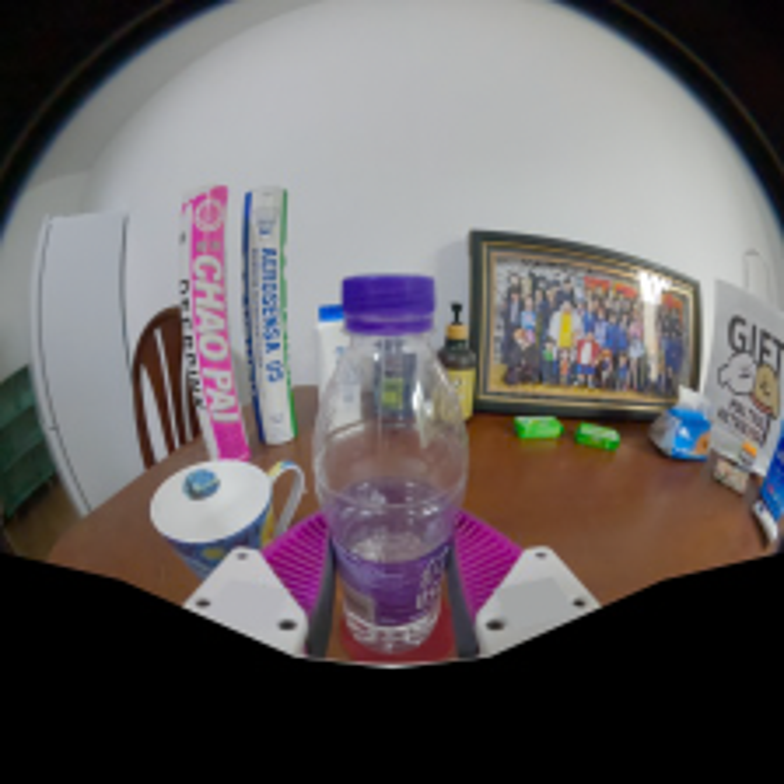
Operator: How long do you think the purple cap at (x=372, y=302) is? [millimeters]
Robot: It's about 26 mm long.
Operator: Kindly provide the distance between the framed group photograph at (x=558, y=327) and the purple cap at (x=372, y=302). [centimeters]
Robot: Around 54.0 cm.
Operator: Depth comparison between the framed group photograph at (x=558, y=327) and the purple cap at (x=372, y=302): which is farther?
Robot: The framed group photograph, I'd say.
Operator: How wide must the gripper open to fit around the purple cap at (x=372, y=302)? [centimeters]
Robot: Something like 1.6 cm.
